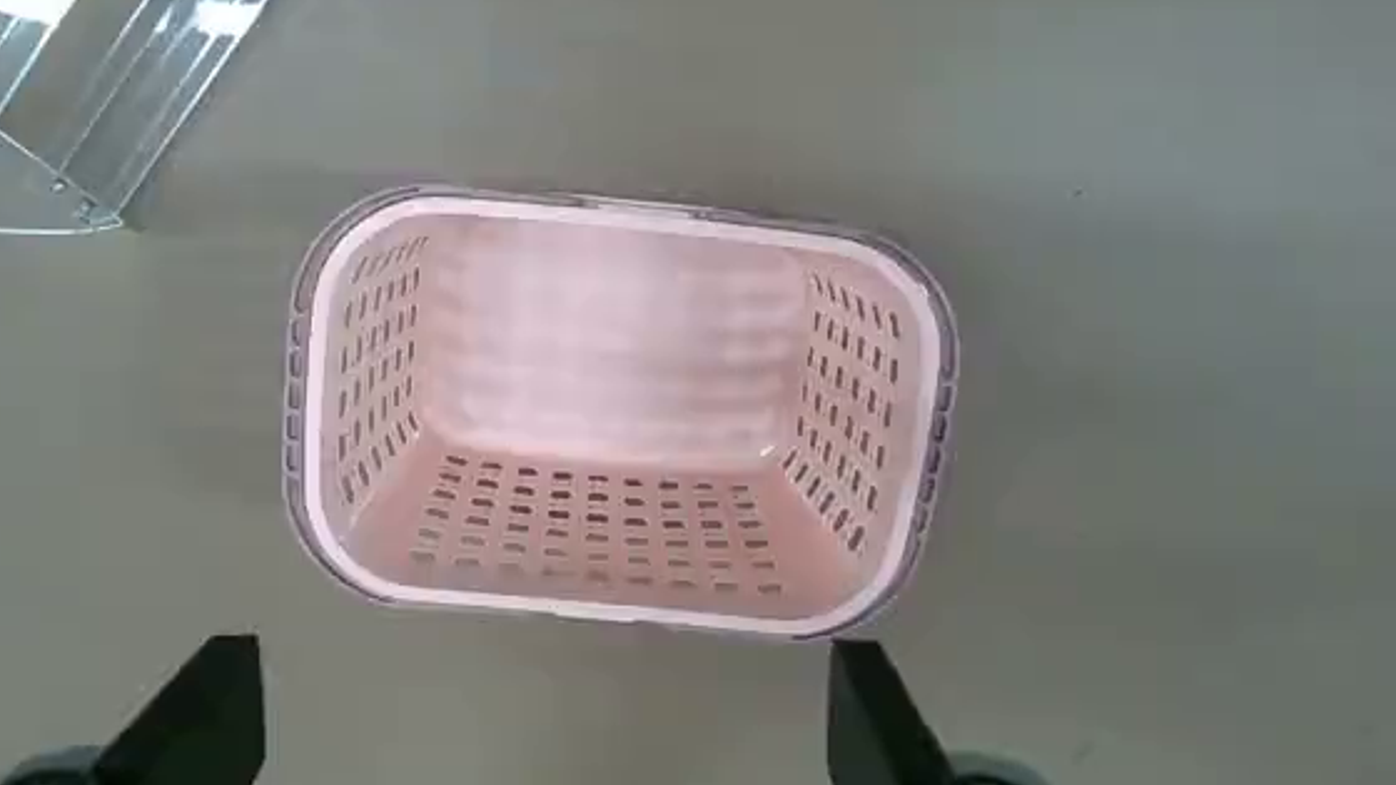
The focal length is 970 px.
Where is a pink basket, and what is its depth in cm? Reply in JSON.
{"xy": [626, 449], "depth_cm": 61.7}
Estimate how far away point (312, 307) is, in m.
0.424
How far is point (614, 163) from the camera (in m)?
0.587
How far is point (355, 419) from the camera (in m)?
0.490
